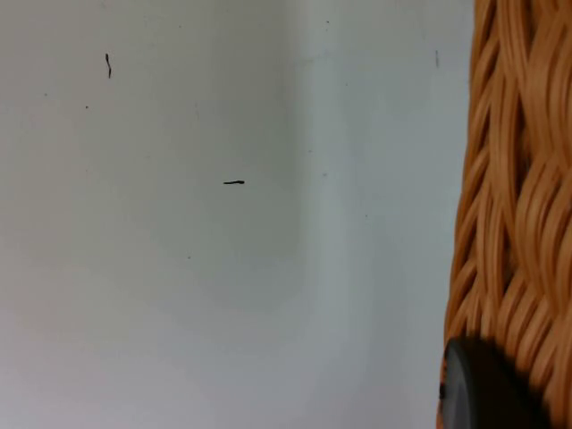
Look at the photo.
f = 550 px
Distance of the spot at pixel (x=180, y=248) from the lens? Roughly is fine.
About 35 cm
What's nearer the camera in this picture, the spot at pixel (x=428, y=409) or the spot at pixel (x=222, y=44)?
The spot at pixel (x=222, y=44)
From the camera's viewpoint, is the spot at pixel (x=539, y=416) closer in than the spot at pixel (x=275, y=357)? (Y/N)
Y
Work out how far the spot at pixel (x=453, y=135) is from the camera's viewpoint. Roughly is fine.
About 44 cm
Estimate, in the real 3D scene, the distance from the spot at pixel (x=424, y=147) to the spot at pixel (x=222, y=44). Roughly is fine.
About 17 cm
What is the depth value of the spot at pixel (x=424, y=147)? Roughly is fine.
About 42 cm
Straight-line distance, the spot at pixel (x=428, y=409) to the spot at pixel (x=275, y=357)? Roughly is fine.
About 15 cm
